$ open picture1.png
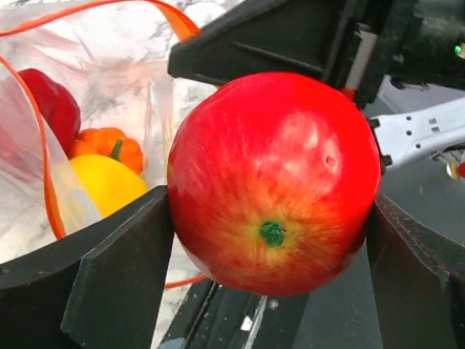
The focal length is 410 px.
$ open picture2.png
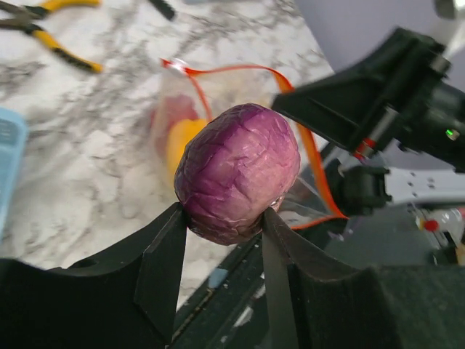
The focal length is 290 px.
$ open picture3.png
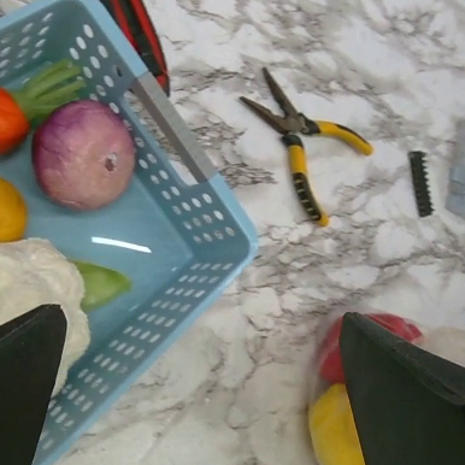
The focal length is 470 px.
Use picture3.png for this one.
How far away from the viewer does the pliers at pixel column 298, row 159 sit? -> 45.4 cm
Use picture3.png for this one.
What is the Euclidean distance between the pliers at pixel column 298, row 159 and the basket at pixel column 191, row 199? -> 15.0 cm
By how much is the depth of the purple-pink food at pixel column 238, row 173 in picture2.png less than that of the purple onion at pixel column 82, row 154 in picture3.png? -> 17.5 cm
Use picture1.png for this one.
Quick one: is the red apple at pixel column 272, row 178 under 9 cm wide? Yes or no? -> Yes
